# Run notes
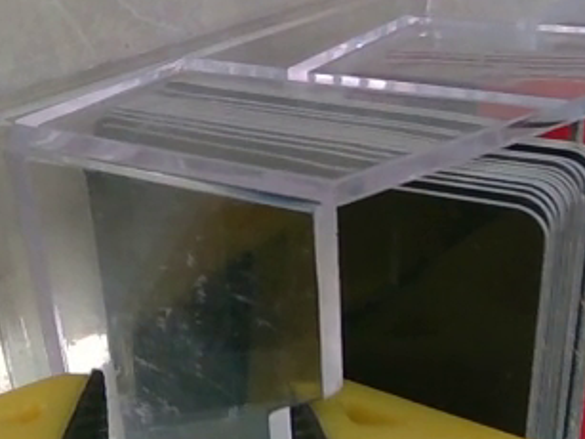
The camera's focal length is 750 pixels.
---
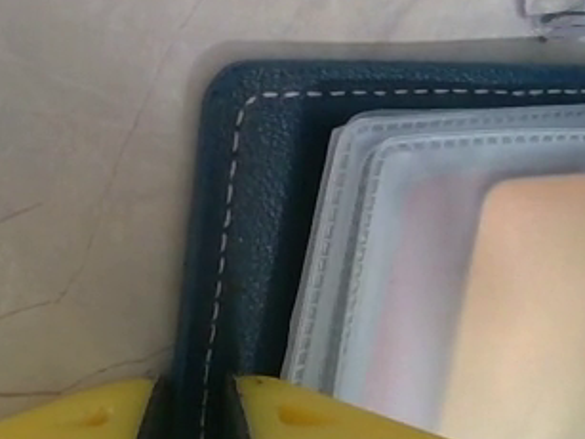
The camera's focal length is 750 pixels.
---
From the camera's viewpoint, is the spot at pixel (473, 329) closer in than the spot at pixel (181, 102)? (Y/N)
N
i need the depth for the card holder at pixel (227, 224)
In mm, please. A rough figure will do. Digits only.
85
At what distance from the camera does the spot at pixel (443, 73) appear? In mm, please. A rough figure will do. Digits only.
94
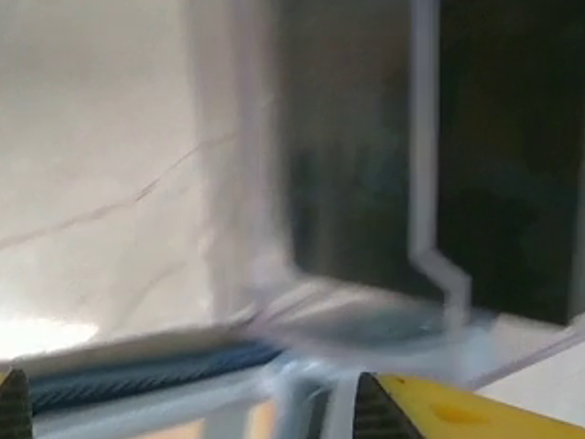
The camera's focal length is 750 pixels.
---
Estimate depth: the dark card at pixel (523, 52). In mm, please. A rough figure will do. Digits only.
123
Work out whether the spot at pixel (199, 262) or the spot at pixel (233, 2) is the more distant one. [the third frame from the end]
spot at pixel (233, 2)
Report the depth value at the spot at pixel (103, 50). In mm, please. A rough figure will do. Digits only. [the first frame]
99
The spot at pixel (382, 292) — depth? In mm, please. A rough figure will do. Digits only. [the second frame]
91
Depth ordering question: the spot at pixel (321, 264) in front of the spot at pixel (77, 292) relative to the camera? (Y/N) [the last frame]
N
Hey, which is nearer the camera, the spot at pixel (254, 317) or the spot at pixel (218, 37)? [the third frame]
spot at pixel (218, 37)
